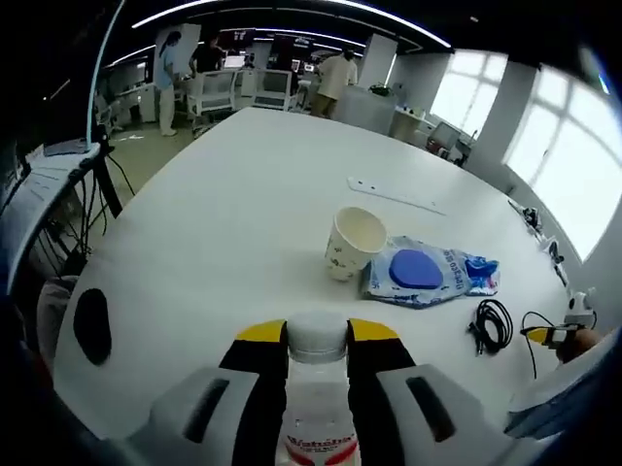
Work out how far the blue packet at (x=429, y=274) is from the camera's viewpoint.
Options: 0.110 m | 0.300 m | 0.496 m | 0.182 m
0.300 m

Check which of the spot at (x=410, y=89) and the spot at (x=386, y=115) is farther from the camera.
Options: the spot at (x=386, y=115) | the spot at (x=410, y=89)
the spot at (x=410, y=89)

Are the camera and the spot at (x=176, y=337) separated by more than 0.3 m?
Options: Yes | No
No

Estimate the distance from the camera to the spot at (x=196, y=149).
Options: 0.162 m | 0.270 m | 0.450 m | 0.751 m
0.450 m

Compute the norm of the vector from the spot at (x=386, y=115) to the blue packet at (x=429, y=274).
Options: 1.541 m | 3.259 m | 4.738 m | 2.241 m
1.541 m

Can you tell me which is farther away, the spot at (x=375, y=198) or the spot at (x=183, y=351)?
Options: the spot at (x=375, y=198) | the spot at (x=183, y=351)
the spot at (x=375, y=198)

